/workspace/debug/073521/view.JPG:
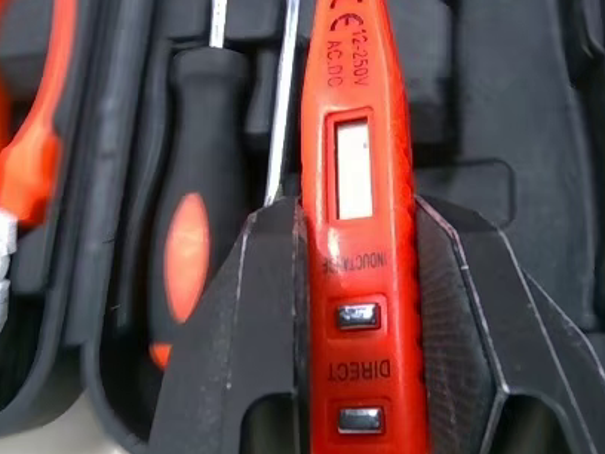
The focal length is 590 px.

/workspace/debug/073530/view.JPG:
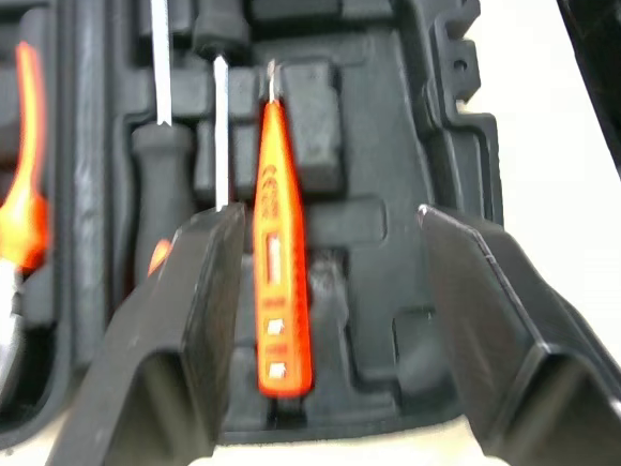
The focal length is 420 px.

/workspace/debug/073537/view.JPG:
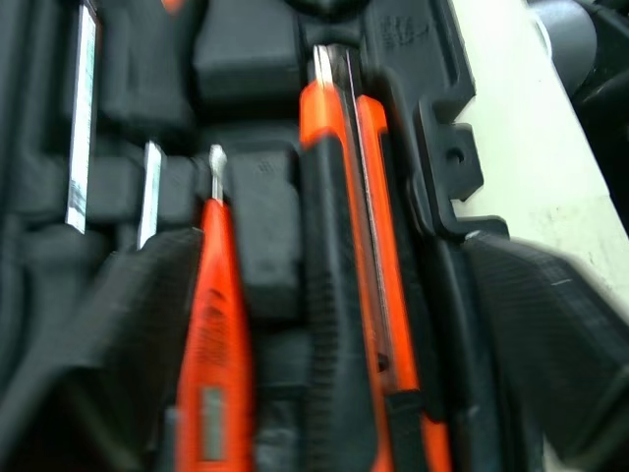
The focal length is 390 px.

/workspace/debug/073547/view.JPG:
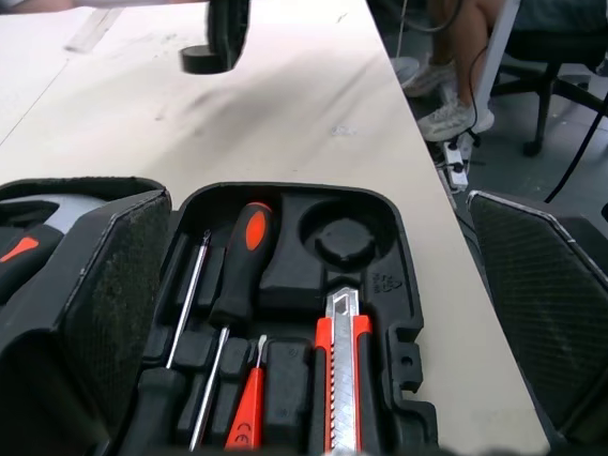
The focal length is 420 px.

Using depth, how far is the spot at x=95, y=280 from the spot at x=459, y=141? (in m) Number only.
1.494

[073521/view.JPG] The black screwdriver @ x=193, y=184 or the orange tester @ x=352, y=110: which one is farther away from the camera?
black screwdriver

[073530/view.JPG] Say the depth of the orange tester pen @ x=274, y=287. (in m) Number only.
0.148

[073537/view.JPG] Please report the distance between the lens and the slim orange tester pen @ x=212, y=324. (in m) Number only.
0.108

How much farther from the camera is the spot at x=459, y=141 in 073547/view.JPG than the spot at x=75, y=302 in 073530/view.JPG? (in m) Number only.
1.269

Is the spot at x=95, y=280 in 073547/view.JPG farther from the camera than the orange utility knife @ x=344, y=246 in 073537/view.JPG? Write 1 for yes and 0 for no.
0

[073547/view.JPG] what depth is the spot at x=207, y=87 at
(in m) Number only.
0.465

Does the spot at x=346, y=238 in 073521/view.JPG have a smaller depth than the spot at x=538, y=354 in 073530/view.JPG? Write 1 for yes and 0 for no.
0

